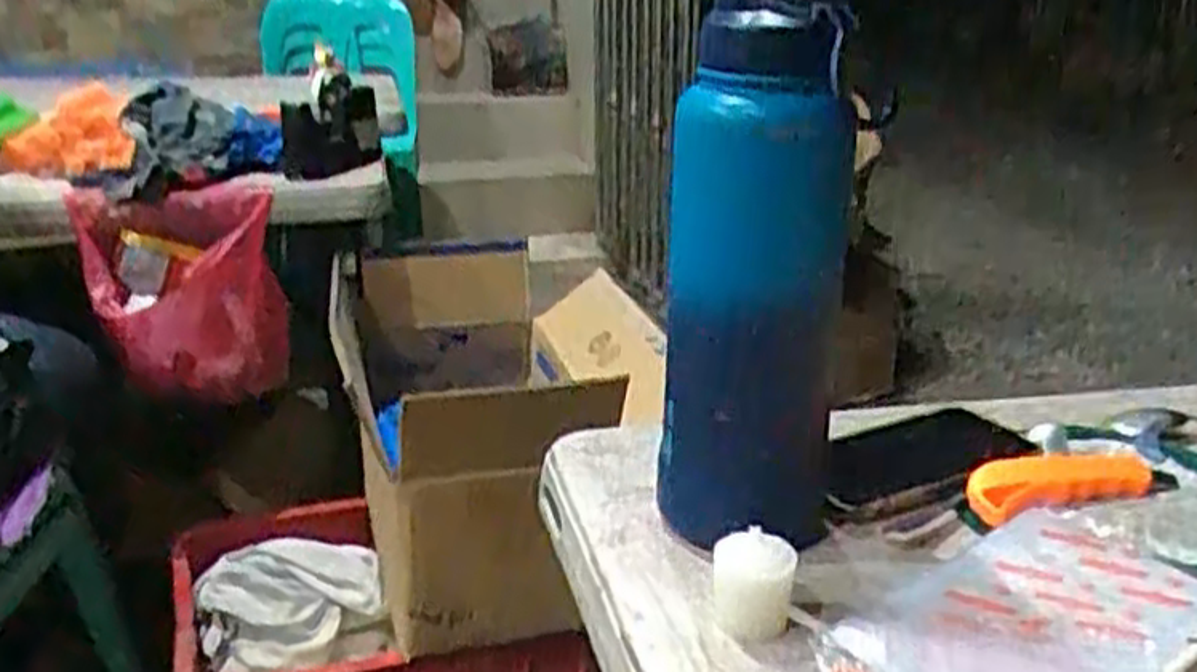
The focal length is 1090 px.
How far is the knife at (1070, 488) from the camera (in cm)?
64.3
